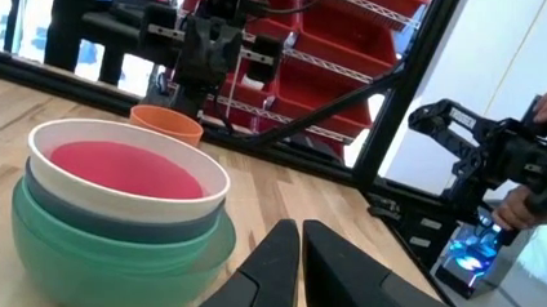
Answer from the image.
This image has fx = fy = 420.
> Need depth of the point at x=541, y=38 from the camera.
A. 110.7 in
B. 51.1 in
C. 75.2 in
A.
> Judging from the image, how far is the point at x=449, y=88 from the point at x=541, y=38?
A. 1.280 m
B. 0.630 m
B.
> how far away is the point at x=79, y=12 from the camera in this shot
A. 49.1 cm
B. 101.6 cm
B.
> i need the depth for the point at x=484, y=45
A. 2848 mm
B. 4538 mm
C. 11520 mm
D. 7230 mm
A.
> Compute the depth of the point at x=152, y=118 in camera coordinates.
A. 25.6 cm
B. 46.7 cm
B.
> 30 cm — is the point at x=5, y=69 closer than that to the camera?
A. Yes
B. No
B.
